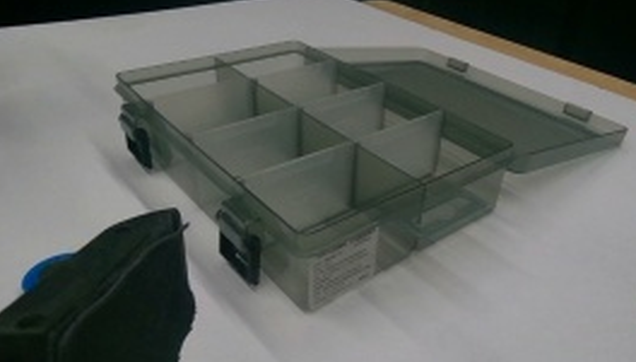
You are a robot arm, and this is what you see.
[request] the depth at pixel (548, 331)?
[reply] 20.7cm.
[request] Depth check: is pixel (403, 10) in front of pixel (528, 331) from the camera's point of view? Yes or no?
[reply] No.
[request] distance camera pixel (367, 240)
[reply] 21.3cm.
[request] From pixel (403, 10), how far is pixel (480, 187)?
[reply] 49.8cm.
